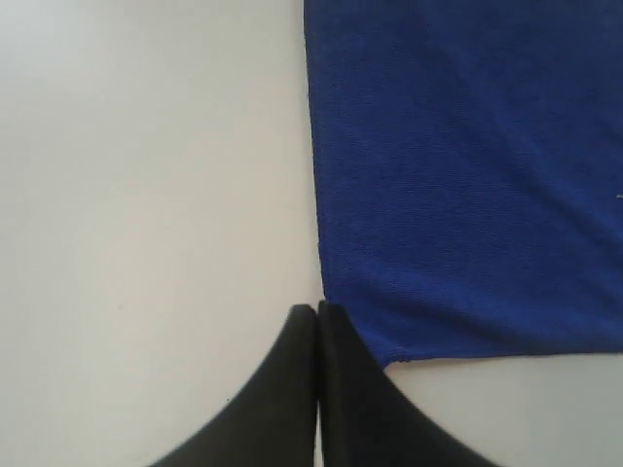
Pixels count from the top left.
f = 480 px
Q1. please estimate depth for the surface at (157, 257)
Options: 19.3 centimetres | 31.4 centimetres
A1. 31.4 centimetres

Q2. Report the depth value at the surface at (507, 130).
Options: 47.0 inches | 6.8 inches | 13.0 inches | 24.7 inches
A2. 13.0 inches

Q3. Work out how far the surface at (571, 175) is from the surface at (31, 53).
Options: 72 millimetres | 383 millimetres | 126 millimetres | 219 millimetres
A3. 383 millimetres

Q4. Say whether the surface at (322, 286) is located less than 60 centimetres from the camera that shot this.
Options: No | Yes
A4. Yes

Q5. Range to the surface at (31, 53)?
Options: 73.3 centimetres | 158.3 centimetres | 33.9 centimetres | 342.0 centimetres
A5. 33.9 centimetres

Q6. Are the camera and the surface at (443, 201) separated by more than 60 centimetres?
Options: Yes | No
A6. No

